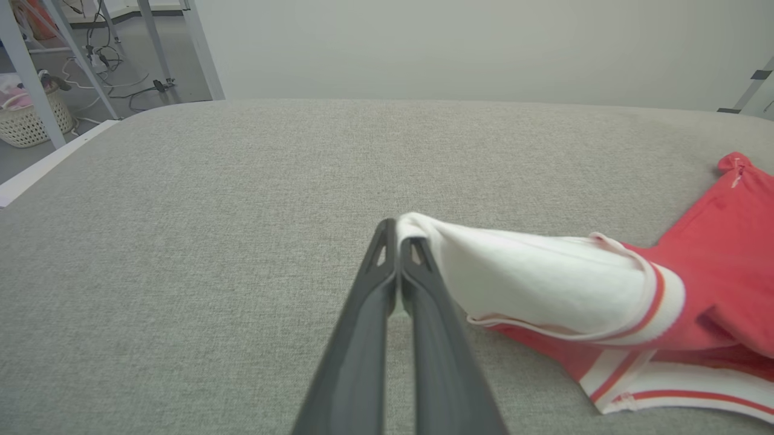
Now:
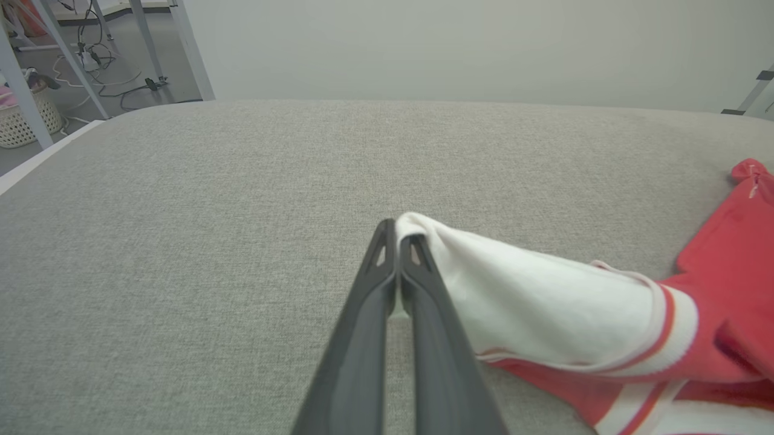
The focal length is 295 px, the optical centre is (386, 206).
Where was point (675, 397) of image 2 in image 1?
[652, 358]
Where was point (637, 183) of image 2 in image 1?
[626, 175]
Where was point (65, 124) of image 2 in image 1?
[76, 125]
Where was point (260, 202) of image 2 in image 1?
[277, 190]
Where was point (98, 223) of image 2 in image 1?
[129, 208]
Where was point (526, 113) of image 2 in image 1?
[524, 111]
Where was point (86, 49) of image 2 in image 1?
[94, 52]
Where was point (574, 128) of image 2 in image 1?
[568, 125]
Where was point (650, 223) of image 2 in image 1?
[636, 209]
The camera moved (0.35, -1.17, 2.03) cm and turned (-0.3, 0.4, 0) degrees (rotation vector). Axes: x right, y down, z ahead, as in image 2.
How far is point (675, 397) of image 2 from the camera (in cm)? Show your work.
In image 1: (652, 358)
Lens distortion: too large to triangulate
Depth by eye: about 12.7 cm
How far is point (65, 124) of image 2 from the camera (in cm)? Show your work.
In image 1: (76, 125)
Lens distortion: too large to triangulate
Depth by eye: about 99.9 cm
